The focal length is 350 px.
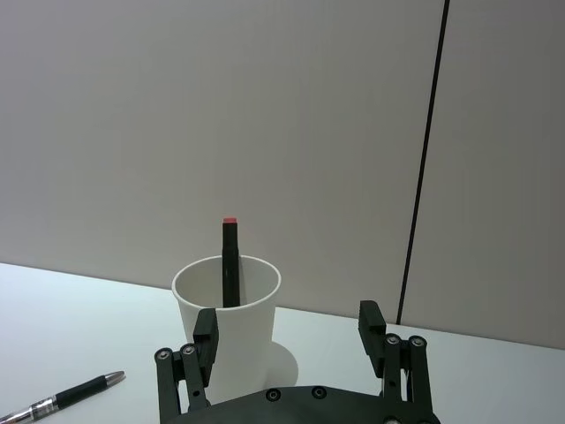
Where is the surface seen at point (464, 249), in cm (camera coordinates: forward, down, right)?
(36.3, 3.9, 19.4)

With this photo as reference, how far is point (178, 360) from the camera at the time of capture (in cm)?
13.5

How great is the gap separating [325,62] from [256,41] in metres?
0.073

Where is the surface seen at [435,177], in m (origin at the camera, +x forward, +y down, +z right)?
(0.348, -0.036, 0.156)

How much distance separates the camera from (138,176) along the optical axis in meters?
0.433

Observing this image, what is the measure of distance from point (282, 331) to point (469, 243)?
0.223 m

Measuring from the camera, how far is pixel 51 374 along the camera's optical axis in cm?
34.6

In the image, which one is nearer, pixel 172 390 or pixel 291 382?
pixel 172 390

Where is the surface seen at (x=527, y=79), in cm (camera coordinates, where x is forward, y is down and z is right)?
(30.3, -11.7, 21.7)

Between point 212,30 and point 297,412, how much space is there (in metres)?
0.363

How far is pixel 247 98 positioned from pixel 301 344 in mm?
271

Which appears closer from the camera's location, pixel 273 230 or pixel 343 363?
pixel 343 363

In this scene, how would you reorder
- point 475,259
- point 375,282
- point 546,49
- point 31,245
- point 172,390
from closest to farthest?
point 172,390
point 546,49
point 475,259
point 375,282
point 31,245

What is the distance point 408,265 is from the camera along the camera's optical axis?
385 millimetres

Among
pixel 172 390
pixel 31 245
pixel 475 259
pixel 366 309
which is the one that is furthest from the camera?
pixel 31 245

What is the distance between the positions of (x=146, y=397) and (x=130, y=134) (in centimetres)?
28.8

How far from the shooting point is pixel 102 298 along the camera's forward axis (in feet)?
1.496

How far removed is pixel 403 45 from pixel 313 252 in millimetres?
232

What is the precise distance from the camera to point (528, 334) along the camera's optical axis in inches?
14.77

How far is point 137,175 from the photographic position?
1.421 ft

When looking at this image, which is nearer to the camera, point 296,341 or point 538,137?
point 538,137

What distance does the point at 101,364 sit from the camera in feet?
1.168

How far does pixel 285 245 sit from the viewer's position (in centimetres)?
41.3
